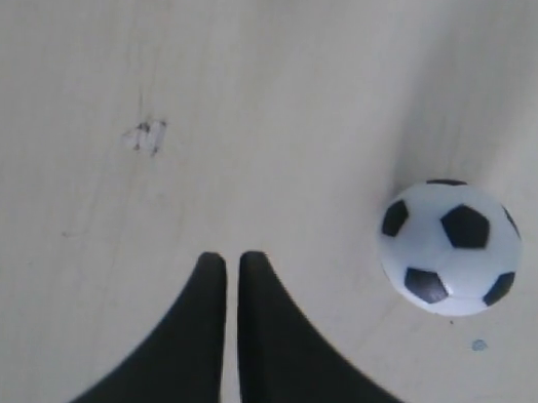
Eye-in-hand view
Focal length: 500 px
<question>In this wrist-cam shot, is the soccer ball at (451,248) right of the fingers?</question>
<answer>Yes</answer>
